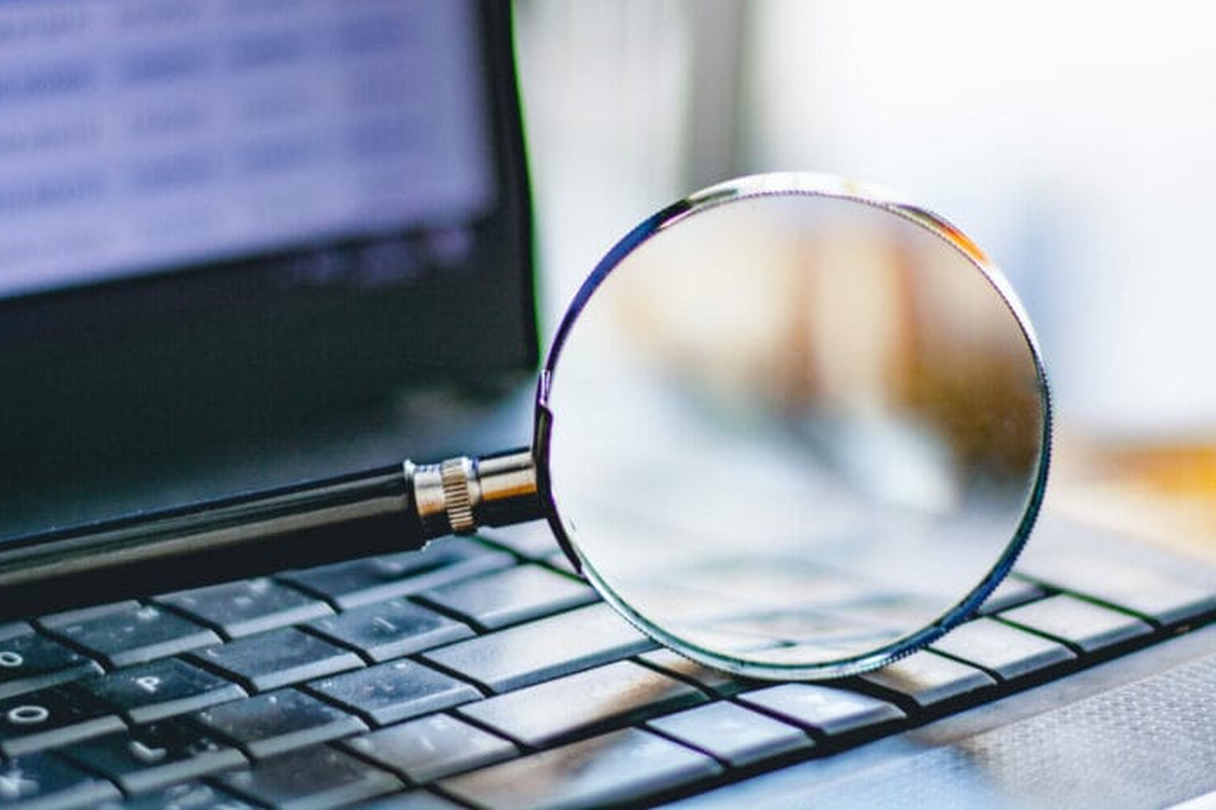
Measure the width of the metal lens rim @ column 835, row 193 from the image. In m, please. Answer in a sentence.
Width-wise, the metal lens rim @ column 835, row 193 comes in at 0.063 m.

How long would a straight line from the keyboard key @ column 583, row 703 to the metal lens rim @ column 835, row 193 be, in m? Answer in a sentence.
The keyboard key @ column 583, row 703 and the metal lens rim @ column 835, row 193 are 0.072 m apart.

